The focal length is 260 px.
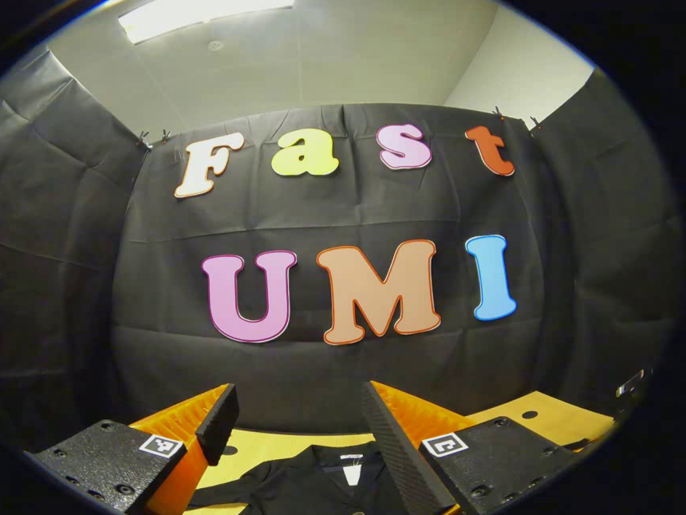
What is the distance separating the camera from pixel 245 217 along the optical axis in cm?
73.2

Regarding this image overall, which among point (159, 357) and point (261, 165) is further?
point (261, 165)

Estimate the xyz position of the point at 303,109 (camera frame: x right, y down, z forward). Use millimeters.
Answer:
(-130, -667, 838)

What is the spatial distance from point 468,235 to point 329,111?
2.307 feet

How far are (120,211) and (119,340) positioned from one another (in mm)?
563

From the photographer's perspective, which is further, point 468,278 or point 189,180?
point 189,180

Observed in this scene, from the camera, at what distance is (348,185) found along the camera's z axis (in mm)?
738

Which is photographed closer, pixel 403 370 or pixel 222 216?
pixel 403 370

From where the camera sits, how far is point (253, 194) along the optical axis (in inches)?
29.58

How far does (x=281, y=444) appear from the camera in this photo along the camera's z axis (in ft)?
1.601

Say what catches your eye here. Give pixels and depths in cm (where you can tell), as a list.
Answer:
- shirt (303, 499)
- bench (271, 443): 48.6 cm
- black cloth wall (32, 293)

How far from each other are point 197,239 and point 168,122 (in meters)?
1.989

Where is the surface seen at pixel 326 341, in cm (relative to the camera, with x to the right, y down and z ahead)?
(-3.8, 25.2, 63.6)

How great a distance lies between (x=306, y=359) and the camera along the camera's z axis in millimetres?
622

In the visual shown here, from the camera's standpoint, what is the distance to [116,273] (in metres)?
0.652

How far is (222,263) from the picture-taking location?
27.45 inches

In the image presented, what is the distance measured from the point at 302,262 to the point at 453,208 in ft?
1.562

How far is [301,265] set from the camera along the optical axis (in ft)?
2.242
